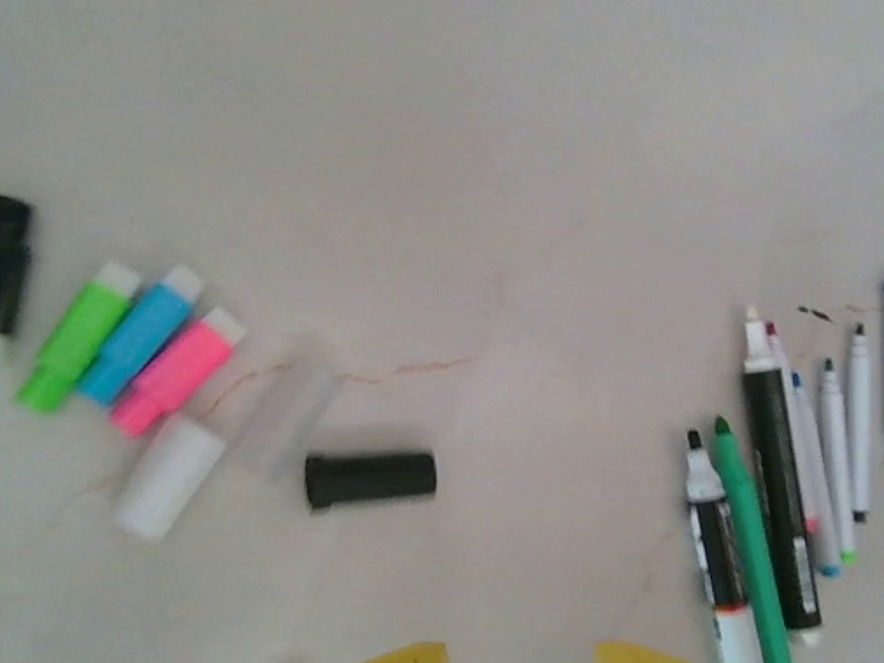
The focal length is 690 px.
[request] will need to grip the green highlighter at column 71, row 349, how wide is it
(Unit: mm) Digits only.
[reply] 11
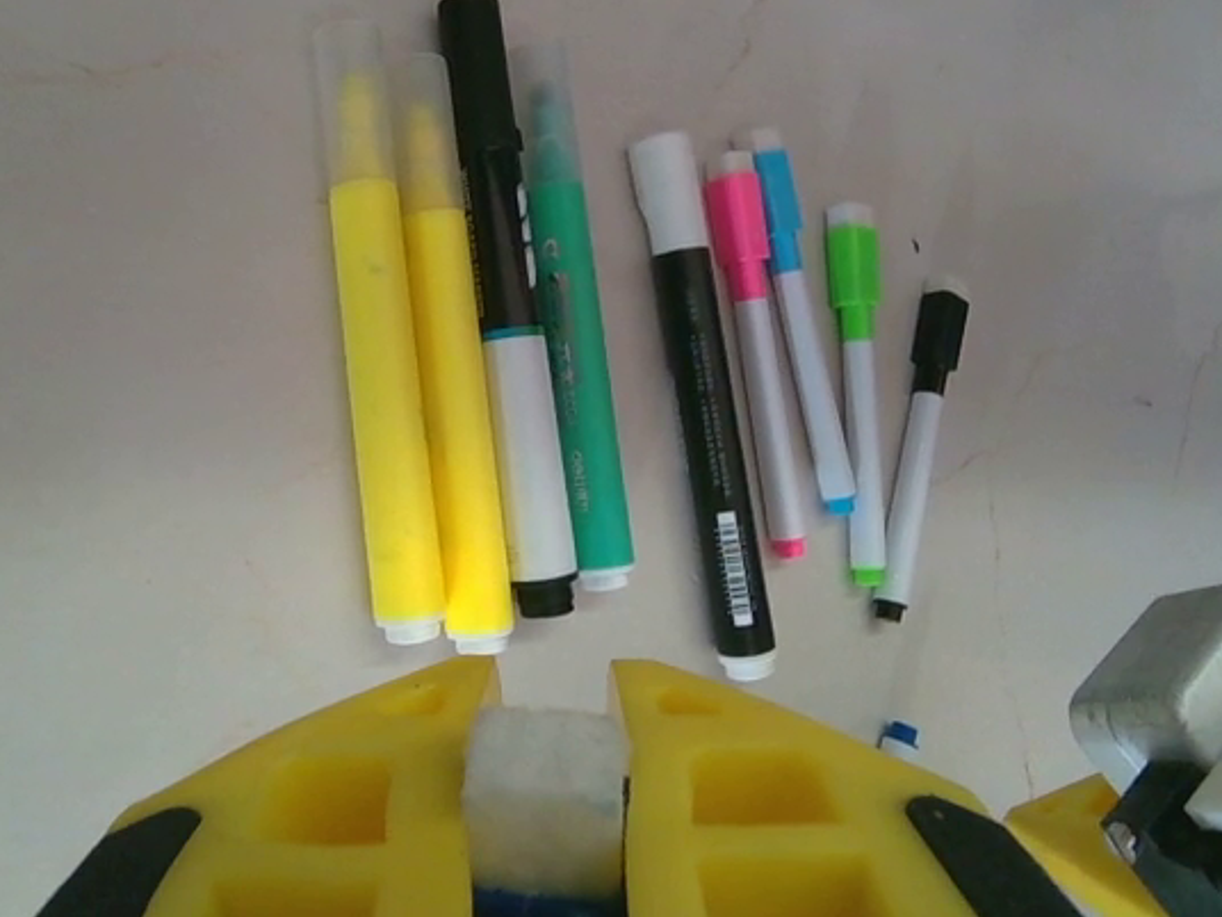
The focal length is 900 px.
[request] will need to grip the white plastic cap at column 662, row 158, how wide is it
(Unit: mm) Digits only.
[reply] 16
